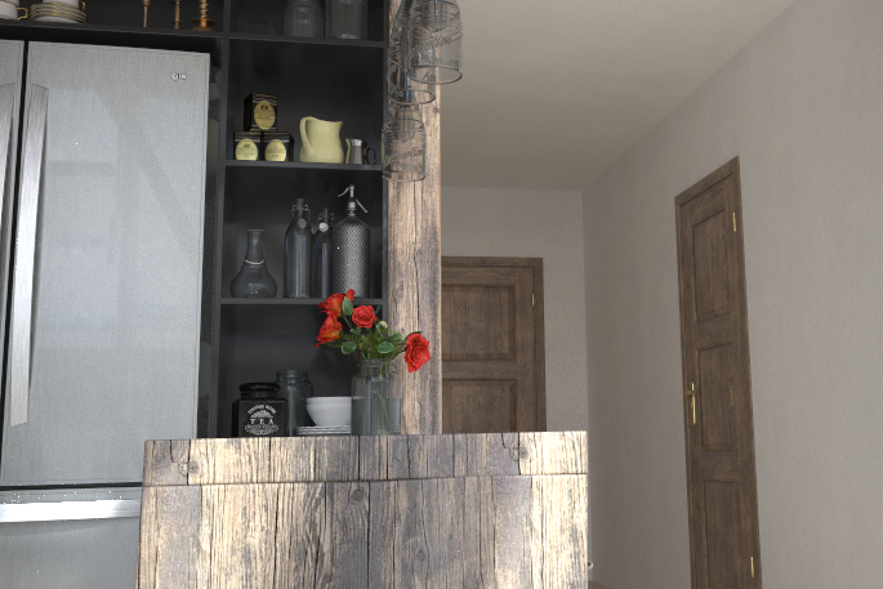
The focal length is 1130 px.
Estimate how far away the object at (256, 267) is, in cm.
329.3
